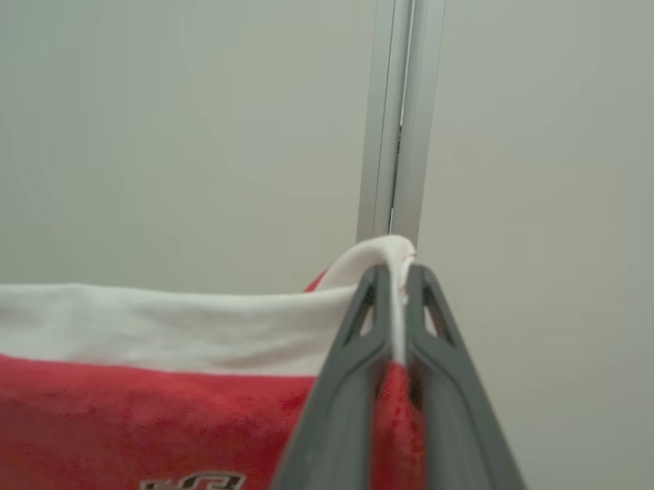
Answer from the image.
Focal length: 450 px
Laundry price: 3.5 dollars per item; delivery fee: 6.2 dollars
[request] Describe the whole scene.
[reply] A gripper with two grey jaws holds up a red and white piece of fabric by its edge. Behind it are plain, pale panels with a vertical metallic strip running between them.
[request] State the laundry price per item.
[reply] 3.5 dollars
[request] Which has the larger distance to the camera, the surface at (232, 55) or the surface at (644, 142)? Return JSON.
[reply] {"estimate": "surface at (232, 55)"}
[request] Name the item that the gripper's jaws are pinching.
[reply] A piece of cloth
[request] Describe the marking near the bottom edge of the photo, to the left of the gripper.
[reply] It is a partly visible dark marking with a pale outline, cut off by the bottom of the photo.
